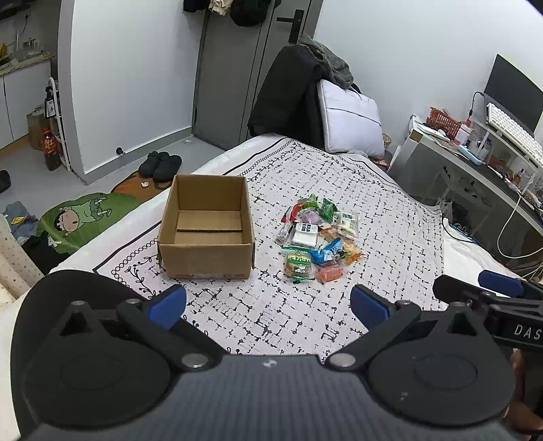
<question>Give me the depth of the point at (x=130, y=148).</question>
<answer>1336 millimeters</answer>
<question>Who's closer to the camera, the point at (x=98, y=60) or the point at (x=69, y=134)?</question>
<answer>the point at (x=98, y=60)</answer>
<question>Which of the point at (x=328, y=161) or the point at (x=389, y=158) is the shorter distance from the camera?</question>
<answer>the point at (x=328, y=161)</answer>
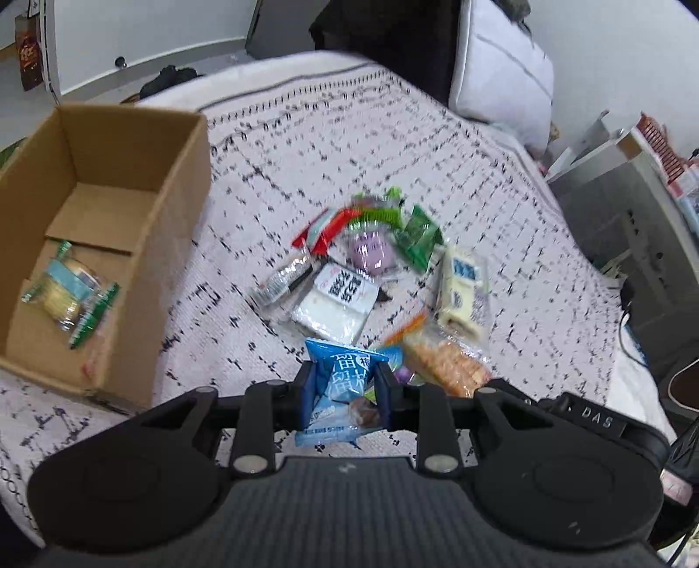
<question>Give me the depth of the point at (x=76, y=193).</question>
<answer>213 millimeters</answer>
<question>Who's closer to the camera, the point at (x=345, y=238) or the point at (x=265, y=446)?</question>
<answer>the point at (x=265, y=446)</answer>
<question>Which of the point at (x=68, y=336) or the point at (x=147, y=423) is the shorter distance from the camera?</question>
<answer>the point at (x=147, y=423)</answer>
